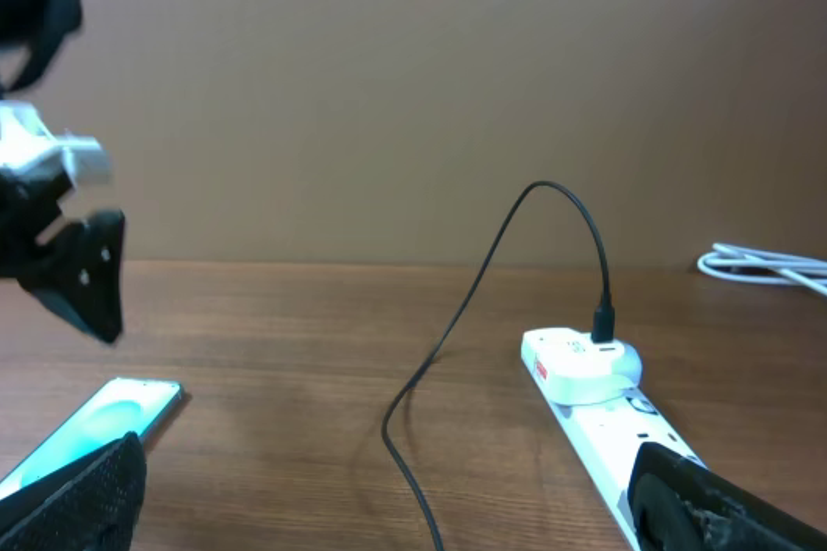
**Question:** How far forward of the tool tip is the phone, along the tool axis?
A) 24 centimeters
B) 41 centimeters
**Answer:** A)

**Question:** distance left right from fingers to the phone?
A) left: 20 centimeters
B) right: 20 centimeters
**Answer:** A)

